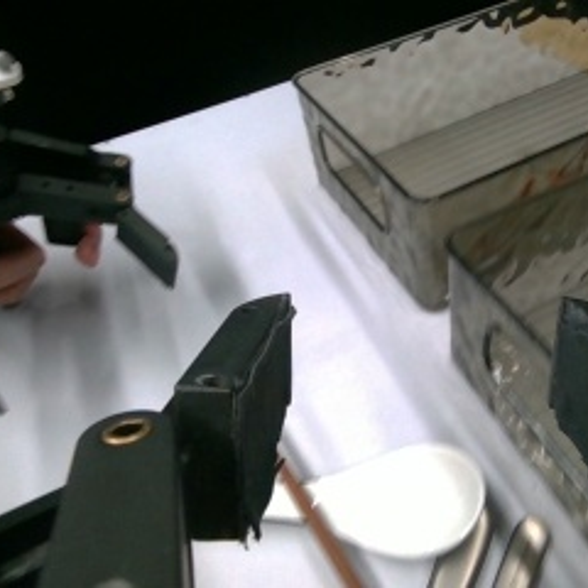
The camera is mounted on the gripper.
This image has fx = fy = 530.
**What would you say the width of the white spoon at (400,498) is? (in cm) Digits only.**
4.2

